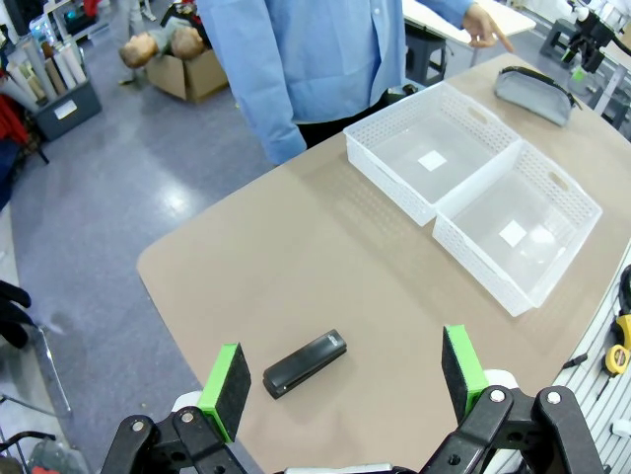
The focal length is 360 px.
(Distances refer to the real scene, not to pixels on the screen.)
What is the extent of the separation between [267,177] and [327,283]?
23.7 cm

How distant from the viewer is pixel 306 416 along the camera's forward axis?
438 millimetres

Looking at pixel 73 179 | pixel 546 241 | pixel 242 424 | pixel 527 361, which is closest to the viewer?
pixel 242 424

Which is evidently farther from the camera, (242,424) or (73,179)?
(73,179)

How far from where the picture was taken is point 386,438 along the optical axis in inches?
16.49

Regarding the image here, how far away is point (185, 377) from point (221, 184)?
0.99 m

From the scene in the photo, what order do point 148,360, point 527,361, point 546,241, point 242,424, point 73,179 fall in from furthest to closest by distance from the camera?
point 73,179 → point 148,360 → point 546,241 → point 527,361 → point 242,424

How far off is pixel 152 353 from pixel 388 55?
1.38 m

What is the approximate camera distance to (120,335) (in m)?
1.39

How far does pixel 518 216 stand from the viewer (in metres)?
0.59

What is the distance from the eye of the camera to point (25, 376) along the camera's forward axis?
121.9 centimetres

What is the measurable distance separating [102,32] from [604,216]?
4.76 metres

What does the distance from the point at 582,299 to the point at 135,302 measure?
1.63m

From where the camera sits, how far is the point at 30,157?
6.763 ft

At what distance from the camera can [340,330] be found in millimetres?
500

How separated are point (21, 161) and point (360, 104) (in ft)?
9.01

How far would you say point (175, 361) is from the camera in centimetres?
133.5

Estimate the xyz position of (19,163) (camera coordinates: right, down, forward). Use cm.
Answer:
(-232.4, -61.8, 204.2)

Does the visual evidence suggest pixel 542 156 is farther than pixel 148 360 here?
No

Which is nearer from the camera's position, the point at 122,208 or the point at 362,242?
the point at 362,242

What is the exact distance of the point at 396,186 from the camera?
0.57m

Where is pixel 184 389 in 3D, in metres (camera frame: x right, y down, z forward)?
(-0.525, 0.581, 1.273)

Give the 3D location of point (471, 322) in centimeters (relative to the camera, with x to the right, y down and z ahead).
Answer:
(23.4, 12.0, 50.0)
